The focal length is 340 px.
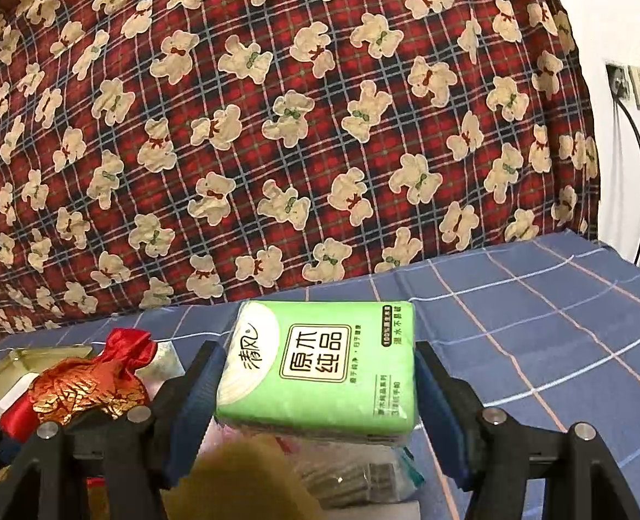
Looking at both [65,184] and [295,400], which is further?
[65,184]

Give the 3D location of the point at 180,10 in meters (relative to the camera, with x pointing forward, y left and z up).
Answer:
(0.330, 0.186, 0.335)

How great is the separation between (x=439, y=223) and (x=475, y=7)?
1.126ft

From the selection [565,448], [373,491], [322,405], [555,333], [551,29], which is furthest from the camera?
[551,29]

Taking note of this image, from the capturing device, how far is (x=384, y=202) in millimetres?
457

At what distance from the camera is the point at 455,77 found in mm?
387

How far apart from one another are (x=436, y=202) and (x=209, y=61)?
367 mm

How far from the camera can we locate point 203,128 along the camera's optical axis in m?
0.40

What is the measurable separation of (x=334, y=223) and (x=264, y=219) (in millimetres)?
97

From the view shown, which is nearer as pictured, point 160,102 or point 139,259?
point 160,102

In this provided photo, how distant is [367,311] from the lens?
117 millimetres

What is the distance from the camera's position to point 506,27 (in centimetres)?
36.8

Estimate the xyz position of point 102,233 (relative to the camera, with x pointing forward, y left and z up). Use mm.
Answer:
(436, 332, 40)

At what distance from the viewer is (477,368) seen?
24.2 cm

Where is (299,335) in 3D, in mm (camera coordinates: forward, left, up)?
(114, 7, -26)

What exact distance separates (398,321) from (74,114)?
1.719ft

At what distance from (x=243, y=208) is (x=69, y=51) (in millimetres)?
416

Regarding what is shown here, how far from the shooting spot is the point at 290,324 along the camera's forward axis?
0.387 ft

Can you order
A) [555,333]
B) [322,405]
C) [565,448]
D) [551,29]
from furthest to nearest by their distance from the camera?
[551,29] → [555,333] → [322,405] → [565,448]

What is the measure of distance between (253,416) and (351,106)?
41.1 centimetres

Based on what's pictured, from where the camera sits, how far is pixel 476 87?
396mm

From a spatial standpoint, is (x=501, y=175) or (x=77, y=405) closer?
(x=77, y=405)

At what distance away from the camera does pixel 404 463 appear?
0.15 m
